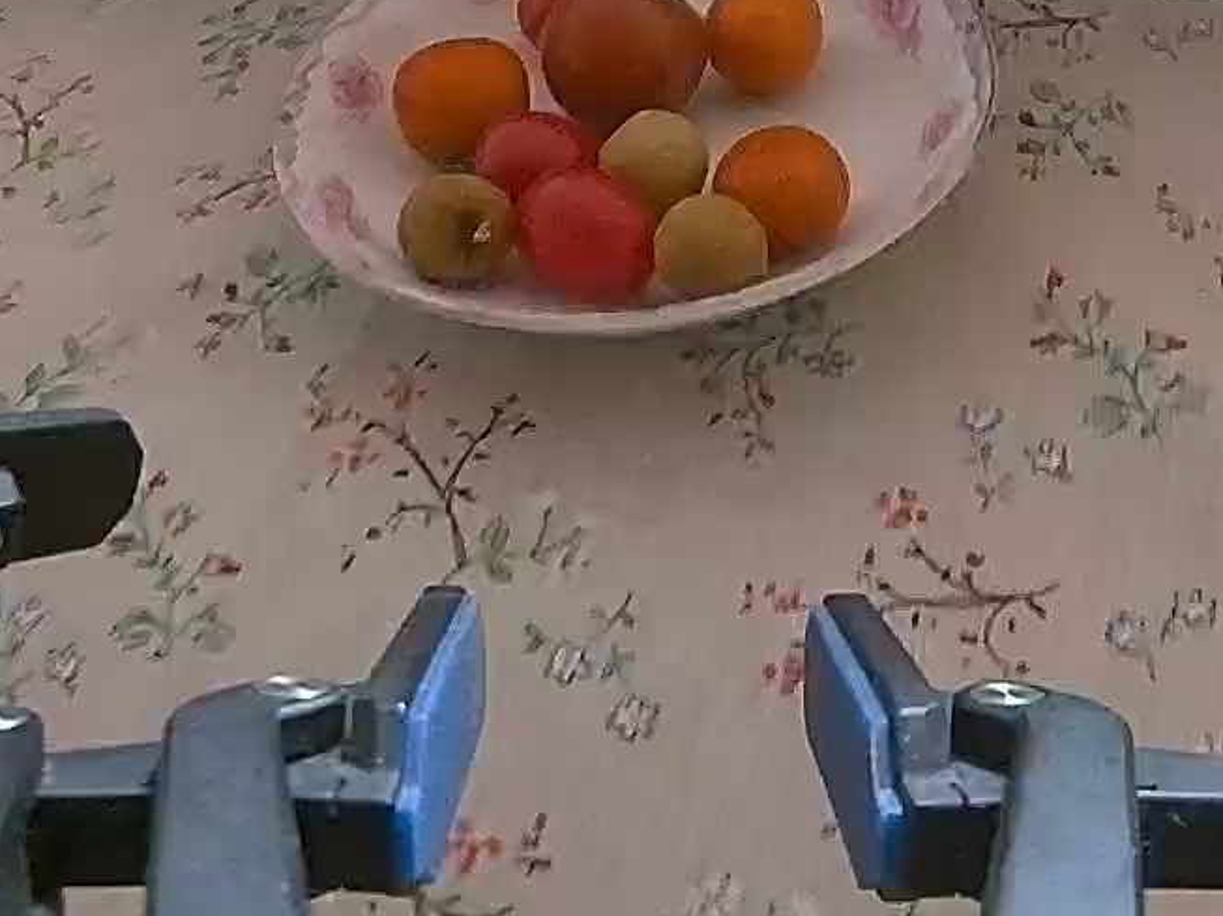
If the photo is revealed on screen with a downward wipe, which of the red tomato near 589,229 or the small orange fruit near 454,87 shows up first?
the small orange fruit
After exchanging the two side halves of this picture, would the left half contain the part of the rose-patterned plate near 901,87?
yes
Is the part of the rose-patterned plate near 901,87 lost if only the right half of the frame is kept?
no
